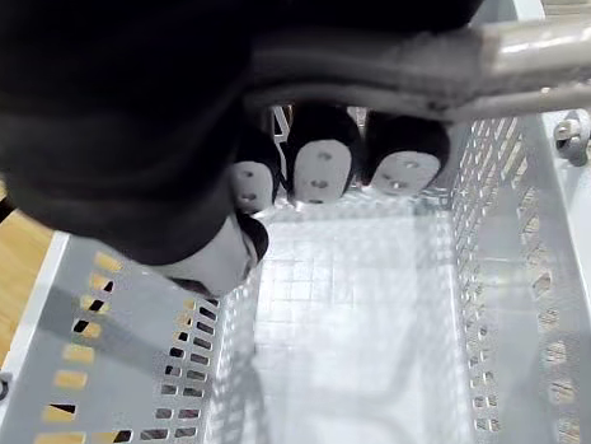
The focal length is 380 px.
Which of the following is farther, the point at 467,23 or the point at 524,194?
the point at 524,194

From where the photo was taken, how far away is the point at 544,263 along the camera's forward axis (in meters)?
0.190

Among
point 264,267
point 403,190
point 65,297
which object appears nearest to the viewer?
point 403,190

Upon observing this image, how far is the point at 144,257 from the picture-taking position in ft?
0.253

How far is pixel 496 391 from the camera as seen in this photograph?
0.250 meters

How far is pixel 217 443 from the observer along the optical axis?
13.14 inches

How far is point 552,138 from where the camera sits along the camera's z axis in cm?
18.9

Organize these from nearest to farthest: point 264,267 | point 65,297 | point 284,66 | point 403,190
point 284,66
point 403,190
point 65,297
point 264,267

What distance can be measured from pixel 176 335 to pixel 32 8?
29.9 cm

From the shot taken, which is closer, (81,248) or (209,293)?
(209,293)

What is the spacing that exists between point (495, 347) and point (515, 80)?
0.724 feet

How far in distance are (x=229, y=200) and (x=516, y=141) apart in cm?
19.5

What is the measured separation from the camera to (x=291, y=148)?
8.7cm

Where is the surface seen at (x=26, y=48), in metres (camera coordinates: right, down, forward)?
(-0.031, -0.020, 0.040)

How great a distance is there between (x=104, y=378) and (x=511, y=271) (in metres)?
0.247

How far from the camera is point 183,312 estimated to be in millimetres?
303

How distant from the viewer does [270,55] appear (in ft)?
0.214

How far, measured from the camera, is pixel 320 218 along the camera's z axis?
1.309 feet

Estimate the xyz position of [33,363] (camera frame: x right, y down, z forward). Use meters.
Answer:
(-0.138, 0.075, 0.186)

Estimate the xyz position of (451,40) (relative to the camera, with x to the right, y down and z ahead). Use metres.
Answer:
(0.026, -0.031, 0.069)

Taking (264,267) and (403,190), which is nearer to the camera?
(403,190)

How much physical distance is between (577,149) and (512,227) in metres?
0.059

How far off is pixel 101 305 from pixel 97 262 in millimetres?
34
